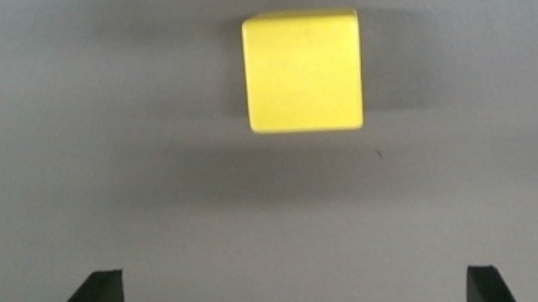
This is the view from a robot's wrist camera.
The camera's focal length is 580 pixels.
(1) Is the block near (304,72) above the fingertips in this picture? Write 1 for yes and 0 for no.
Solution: 1
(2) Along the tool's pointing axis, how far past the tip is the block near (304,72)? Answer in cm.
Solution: 9.1 centimetres
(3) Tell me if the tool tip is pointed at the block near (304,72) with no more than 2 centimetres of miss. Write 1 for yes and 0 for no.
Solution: 0
